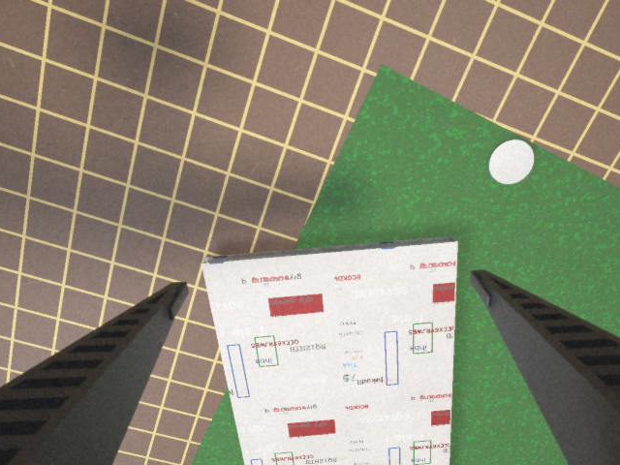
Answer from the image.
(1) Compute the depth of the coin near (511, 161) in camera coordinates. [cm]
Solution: about 23.4 centimeters
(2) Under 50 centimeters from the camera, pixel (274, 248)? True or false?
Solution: true
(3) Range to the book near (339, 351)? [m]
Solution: about 0.274 meters
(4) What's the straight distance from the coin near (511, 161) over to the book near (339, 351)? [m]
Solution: about 0.158 meters
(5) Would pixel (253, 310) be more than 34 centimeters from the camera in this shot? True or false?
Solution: false
